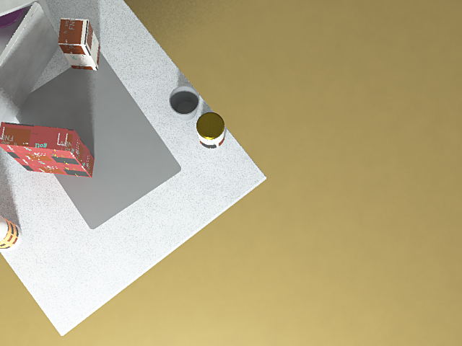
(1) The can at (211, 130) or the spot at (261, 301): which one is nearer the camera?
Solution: can at (211, 130)
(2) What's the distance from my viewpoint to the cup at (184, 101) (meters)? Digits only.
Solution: 2.38
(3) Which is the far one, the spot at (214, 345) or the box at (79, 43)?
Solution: spot at (214, 345)
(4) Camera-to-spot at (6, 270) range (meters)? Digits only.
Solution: 3.01
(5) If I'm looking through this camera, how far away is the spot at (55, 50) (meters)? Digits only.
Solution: 2.41
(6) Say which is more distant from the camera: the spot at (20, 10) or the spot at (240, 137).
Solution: spot at (240, 137)
